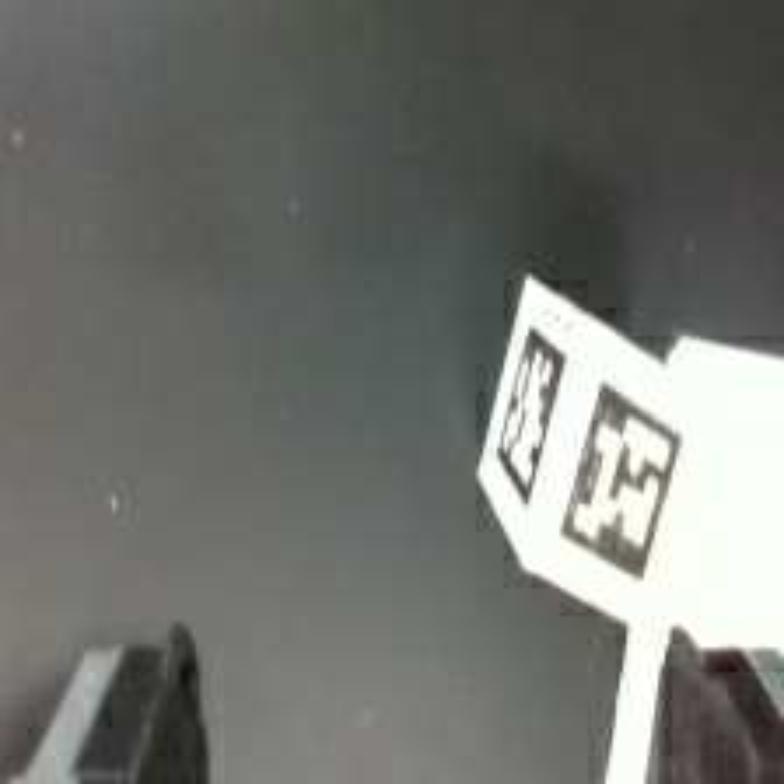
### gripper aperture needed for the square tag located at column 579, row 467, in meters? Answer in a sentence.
Width-wise, the square tag located at column 579, row 467 comes in at 0.039 m.

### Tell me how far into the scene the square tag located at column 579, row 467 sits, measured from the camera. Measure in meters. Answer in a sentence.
Seen from the camera, the square tag located at column 579, row 467 lies at a depth of 0.109 m.

